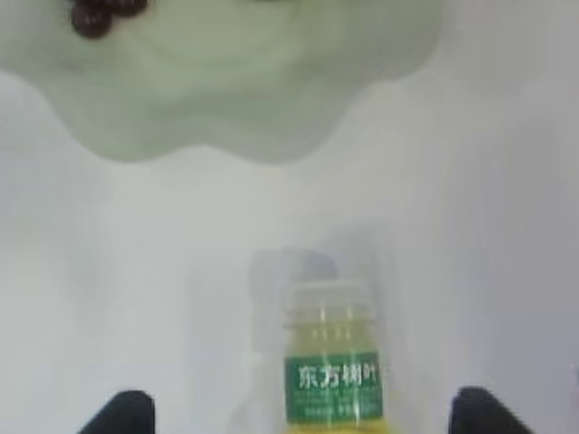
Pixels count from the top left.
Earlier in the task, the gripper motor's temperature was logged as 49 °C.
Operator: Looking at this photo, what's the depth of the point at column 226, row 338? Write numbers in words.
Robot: fourteen inches
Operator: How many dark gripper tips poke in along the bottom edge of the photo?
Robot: Two
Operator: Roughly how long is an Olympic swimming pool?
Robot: 50 metres
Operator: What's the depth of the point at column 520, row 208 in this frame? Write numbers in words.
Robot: fifteen inches
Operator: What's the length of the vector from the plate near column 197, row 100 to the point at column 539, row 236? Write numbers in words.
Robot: seven inches
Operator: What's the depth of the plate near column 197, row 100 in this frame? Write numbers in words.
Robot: fifteen inches
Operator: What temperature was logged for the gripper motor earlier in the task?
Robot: The gripper motor was logged at 49 °C.
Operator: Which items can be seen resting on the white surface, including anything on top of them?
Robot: A bottle with a green label, a pale green wavy-edged dish, and dark red round items
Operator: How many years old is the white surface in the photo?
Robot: The photo can't tell us how old the white surface is.
